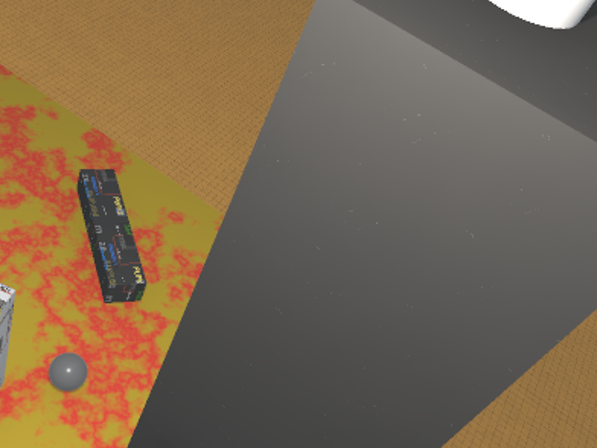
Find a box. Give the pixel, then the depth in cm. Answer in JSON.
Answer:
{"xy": [110, 236], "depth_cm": 85.1}

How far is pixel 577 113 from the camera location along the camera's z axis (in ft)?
1.192

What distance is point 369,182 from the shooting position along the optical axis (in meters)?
0.410

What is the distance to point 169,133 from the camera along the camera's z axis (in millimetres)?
2518

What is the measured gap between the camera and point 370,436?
0.523m

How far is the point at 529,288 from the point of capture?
15.89 inches

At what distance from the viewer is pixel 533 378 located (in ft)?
7.682

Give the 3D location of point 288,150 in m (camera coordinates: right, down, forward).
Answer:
(-0.006, -0.042, 0.422)

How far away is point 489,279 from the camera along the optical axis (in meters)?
0.411

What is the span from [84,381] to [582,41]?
1.804ft

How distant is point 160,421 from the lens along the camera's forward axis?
63.6 cm

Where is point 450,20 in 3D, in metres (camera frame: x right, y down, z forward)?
(0.076, -0.102, 0.385)
